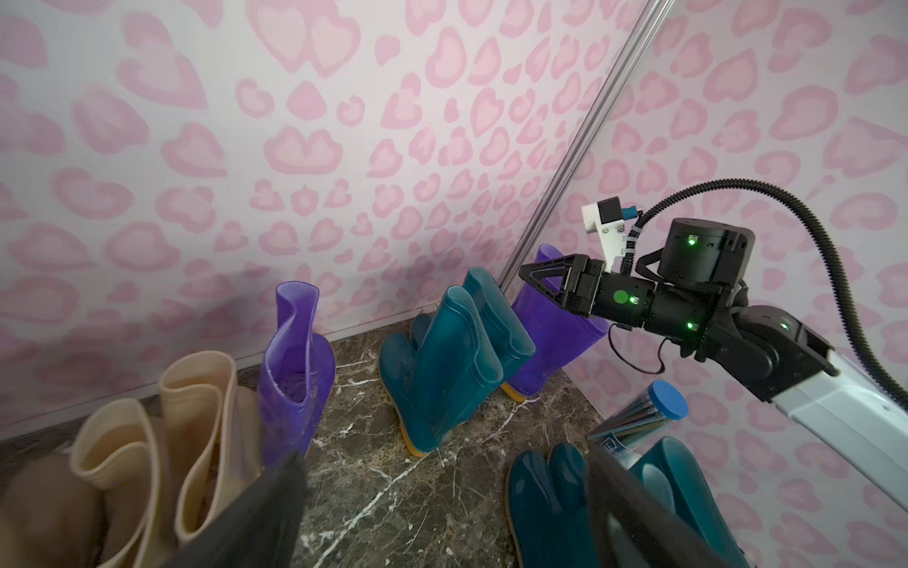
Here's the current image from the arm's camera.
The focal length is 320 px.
Query: What is the current distance between the fingertips and the dark teal boot at (440, 379), in cm?
Result: roughly 41.3 cm
Query: How far is it, along the gripper's heading, from the fingertips to the purple rain boot at (298, 365), in cm?
Result: roughly 21.5 cm
Query: State whether the purple rain boot at (298, 365) appears left or right of the gripper.
Result: left
